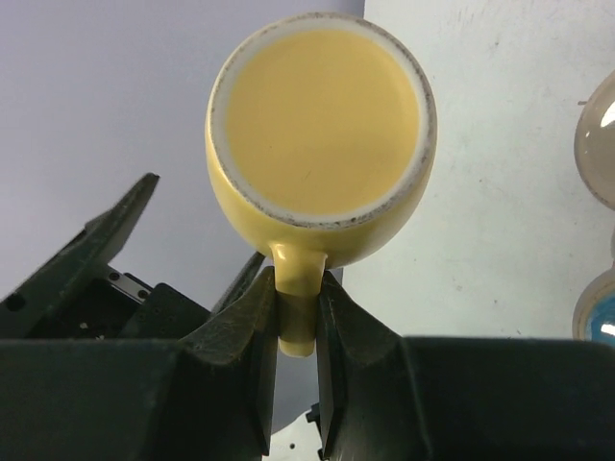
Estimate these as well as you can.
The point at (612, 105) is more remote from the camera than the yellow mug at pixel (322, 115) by seven centimetres.
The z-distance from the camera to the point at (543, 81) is thirty-five centimetres.
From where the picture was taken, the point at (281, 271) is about eleven centimetres away.
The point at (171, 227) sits sixty-four centimetres from the camera.
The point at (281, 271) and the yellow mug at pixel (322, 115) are five centimetres apart.
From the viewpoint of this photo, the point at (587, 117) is seventeen centimetres away.
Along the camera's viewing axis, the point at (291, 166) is ten centimetres out.
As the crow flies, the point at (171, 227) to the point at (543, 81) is fifty-five centimetres.
